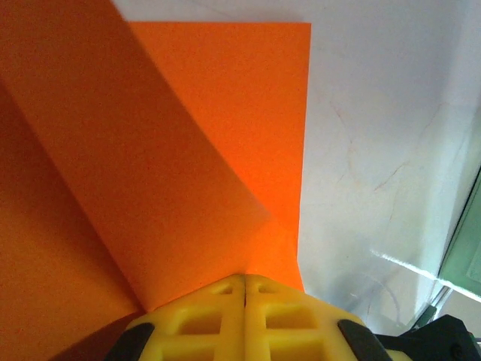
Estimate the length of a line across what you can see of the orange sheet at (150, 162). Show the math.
True size: about 6.0 cm
Edge pixels: (146, 308), (154, 26)
Apparent size = sqrt((154 - 146)^2 + (308 - 26)^2) = 282 px
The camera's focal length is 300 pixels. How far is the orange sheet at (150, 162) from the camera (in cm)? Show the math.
Distance from the camera = focal length * true size / apparent size = 300 * 6.0 / 282 = 6.4 cm
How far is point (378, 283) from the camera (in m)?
0.207
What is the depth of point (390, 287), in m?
0.235
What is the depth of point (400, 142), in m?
0.154
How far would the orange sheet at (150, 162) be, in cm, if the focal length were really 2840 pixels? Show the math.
Distance from the camera = focal length * true size / apparent size = 2840 * 6.0 / 282 = 60.4 cm
